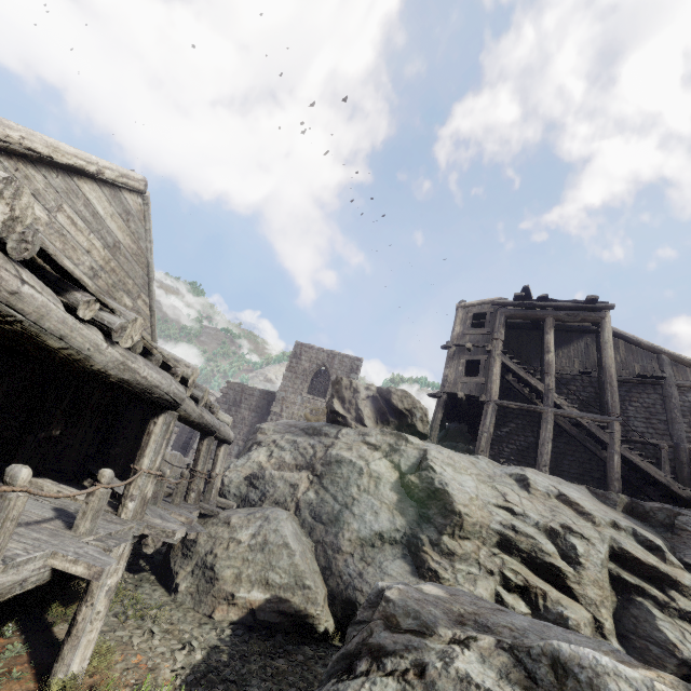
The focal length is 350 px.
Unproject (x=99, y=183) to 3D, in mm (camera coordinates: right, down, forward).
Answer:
(-4552, -3011, 6402)

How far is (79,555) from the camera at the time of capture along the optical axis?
3637 mm

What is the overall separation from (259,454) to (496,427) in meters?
11.7

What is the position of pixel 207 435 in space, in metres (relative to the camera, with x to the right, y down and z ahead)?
(-3.94, 2.58, 9.90)

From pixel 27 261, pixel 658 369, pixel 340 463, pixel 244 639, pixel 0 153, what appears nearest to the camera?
pixel 27 261

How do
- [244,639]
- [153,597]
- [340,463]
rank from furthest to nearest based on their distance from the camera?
[340,463]
[153,597]
[244,639]

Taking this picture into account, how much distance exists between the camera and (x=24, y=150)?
4.86 meters

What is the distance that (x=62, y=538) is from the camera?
392 centimetres

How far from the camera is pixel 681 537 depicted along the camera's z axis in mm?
9977

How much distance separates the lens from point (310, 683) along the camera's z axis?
245 inches

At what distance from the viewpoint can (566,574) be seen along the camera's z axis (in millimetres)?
8305

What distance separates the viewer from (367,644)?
3.72 metres

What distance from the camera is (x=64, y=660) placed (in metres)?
4.76

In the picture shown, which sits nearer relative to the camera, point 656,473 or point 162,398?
point 162,398

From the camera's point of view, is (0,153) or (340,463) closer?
(0,153)

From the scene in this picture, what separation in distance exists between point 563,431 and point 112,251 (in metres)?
18.7

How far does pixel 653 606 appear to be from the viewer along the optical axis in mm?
8203

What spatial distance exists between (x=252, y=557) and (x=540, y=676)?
23.5ft

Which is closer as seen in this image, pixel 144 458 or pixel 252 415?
pixel 144 458

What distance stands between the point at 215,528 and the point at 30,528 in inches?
228

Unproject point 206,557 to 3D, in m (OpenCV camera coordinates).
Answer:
(-3.36, 5.14, 8.37)

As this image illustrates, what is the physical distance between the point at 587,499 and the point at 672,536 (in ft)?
7.91

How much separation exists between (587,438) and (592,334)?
18.5 feet
